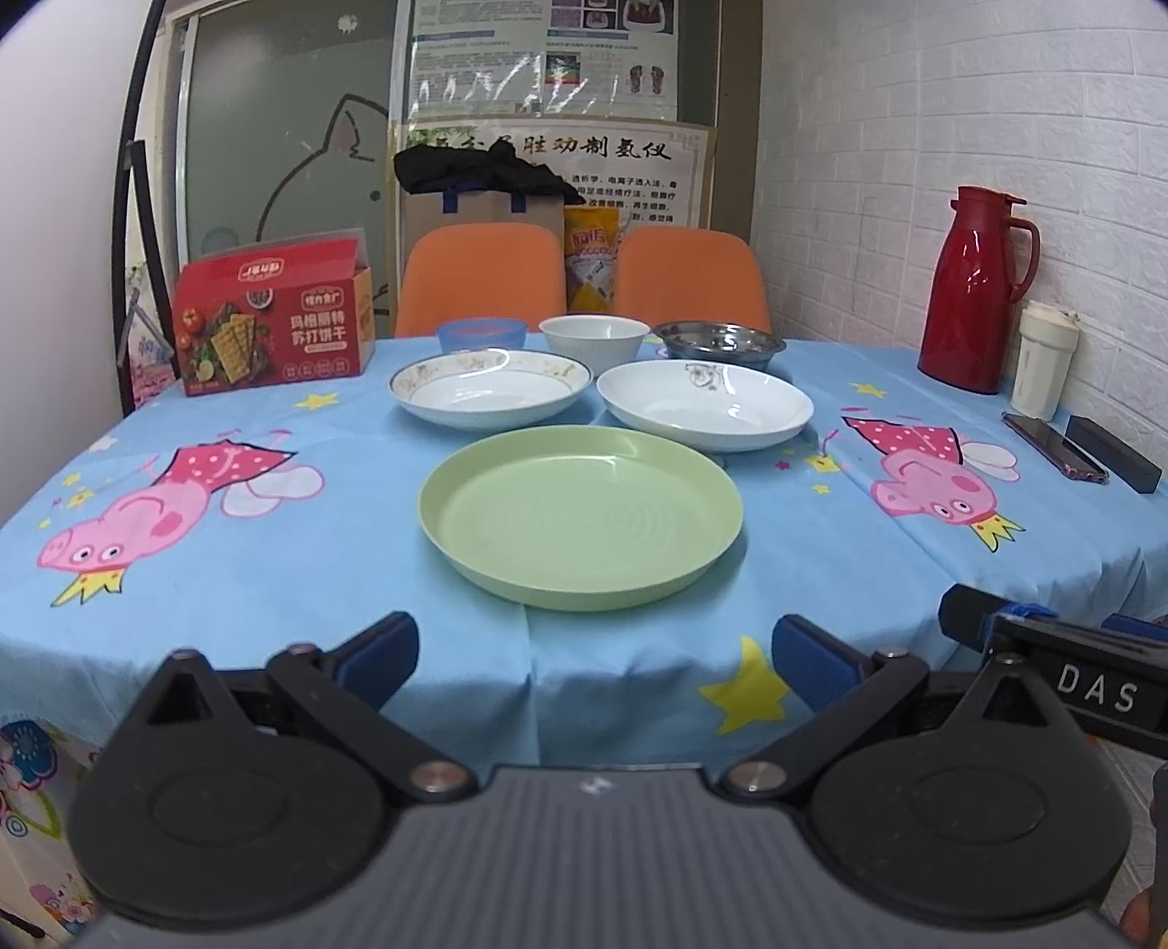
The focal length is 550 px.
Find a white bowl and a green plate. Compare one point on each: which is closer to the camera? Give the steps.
White bowl: pixel (707, 406), depth ~ 48.7 cm
Green plate: pixel (577, 518), depth ~ 31.4 cm
Depths: 31.4 < 48.7
Closer to the camera: green plate
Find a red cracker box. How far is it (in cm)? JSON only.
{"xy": [261, 314], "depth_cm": 48.0}
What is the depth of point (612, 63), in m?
1.231
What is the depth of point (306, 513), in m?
0.302
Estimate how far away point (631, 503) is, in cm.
32.9
